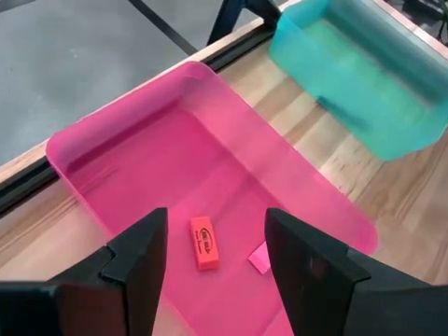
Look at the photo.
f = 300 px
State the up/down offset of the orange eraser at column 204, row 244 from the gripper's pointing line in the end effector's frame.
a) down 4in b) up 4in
a
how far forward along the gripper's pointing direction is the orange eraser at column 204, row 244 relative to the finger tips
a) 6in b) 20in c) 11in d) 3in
a
